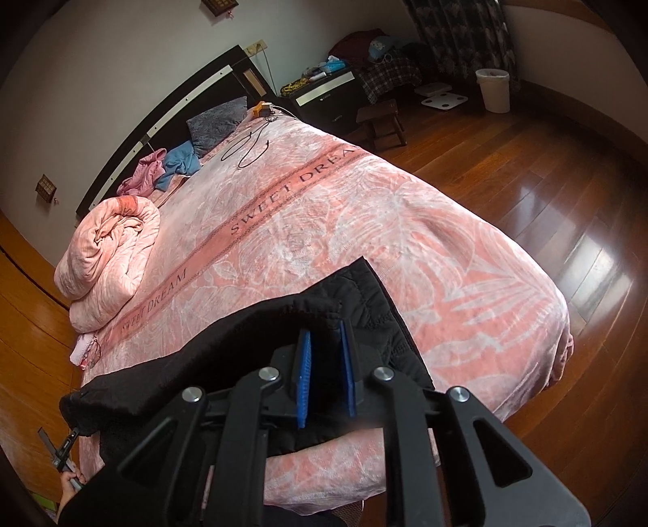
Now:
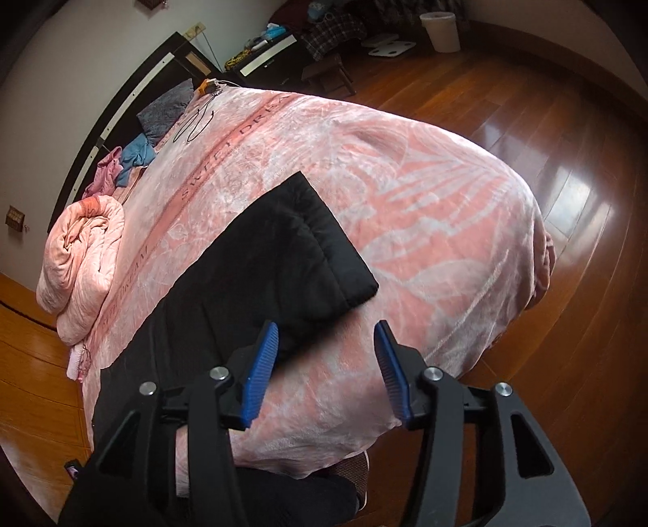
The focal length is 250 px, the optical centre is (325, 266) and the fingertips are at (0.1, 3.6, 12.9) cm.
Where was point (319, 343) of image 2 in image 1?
[375, 426]
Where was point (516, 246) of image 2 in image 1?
[544, 356]
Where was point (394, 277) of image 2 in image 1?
[447, 382]
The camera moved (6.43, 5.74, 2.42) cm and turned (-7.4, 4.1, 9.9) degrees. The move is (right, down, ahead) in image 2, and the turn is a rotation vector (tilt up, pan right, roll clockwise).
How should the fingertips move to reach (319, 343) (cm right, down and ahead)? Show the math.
Same point in image 1: (375, 426)
Lens distortion: too large to triangulate
Estimated depth: about 21.1 cm
Right of the camera: about -0.5 cm
Down from the camera: about 6.7 cm
From the fingertips = (right, down, depth) - fingertips = (-0.5, 6.7, 21.1) - (0.1, 3.6, 12.9) = (-0.6, 3.1, 8.2) cm
Is that point where the fingertips would close? no
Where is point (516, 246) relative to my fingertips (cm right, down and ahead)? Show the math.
Same point in image 1: (544, 356)
Lens distortion: too large to triangulate
Estimated depth: about 20.2 cm
Right of the camera: about 19.8 cm
Down from the camera: about -2.1 cm
From the fingertips = (right, down, depth) - fingertips = (19.8, -2.1, 20.2) - (0.1, 3.6, 12.9) = (19.7, -5.7, 7.3) cm
Is that point where the fingertips would close? no
